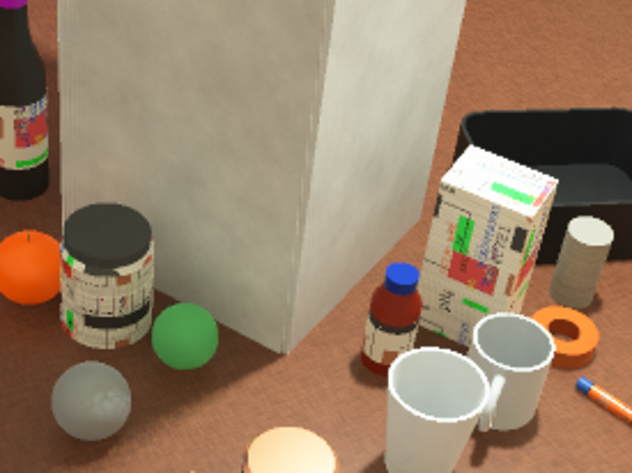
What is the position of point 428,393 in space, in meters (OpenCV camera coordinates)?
(0.097, 0.136, 1.146)

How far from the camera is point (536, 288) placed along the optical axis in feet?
4.45

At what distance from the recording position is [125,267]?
3.817 ft

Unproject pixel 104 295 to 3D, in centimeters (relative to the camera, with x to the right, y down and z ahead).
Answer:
(-18.5, 5.2, 117.1)

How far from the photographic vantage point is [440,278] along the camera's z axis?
4.094 ft

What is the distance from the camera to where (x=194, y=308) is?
46.82 inches

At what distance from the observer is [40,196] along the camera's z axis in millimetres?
1380

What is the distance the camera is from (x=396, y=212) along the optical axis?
1343 millimetres

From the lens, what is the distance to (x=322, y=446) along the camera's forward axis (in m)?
1.01

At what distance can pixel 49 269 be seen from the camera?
4.006 feet

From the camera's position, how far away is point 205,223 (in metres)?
1.21

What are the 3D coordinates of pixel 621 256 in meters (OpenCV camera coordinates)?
(0.320, 0.021, 1.402)
